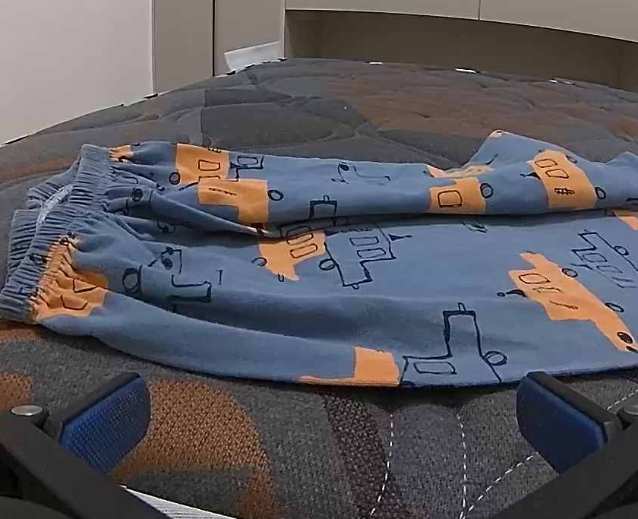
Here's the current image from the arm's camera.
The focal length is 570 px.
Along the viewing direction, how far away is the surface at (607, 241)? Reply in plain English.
About 34.0 centimetres.

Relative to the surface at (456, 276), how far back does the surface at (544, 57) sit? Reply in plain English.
Roughly 179.4 centimetres farther from the camera.

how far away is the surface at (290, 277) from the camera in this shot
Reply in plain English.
28.6 centimetres or so.

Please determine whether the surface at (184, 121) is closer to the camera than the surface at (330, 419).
No.

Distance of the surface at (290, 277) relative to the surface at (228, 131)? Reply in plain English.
Looks like 36.0 centimetres.

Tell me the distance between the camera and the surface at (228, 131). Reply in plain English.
The depth is 60.4 centimetres.

